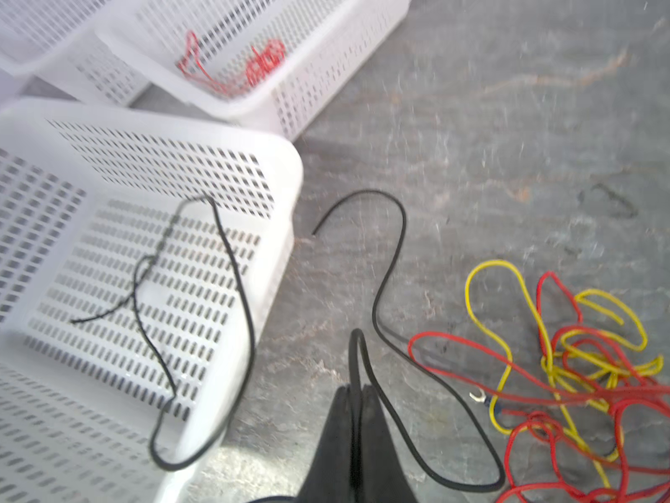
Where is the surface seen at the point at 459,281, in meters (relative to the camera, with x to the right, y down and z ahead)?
(0.115, 0.025, 0.254)

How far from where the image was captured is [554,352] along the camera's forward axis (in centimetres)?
21.6

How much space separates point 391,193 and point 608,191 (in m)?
0.205

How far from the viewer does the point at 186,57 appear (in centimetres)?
39.1

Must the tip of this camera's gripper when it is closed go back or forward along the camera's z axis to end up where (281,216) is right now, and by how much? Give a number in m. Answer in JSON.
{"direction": "forward", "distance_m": 0.094}

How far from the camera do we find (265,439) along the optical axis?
9.67 inches

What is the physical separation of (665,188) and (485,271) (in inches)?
7.25

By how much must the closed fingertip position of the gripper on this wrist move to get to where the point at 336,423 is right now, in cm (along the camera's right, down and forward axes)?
(-0.5, -0.7, -2.3)

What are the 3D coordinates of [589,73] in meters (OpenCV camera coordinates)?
(0.292, -0.191, 0.297)

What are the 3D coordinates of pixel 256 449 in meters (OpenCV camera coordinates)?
(-0.064, 0.153, 0.245)

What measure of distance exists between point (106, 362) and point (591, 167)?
51.0 cm

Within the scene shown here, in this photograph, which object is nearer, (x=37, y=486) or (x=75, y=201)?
(x=37, y=486)

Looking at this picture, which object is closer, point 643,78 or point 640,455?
point 640,455

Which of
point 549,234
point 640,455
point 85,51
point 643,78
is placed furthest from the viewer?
point 85,51

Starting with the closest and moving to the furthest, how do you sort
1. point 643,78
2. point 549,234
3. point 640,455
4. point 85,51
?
1. point 640,455
2. point 549,234
3. point 643,78
4. point 85,51

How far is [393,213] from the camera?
0.948 feet

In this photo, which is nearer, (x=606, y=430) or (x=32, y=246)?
(x=606, y=430)

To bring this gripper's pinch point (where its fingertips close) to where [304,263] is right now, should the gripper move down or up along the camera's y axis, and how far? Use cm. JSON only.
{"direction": "up", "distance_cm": 3.6}

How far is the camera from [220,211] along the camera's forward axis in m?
0.318

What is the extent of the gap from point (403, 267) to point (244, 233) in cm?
17.4

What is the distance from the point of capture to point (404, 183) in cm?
29.8

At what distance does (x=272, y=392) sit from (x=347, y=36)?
33.9 centimetres

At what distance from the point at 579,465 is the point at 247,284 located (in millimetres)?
261

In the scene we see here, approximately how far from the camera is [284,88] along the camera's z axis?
26.2cm

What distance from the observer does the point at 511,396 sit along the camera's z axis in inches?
7.77

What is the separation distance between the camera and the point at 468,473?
8.21 inches

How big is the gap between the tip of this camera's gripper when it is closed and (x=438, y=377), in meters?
0.167
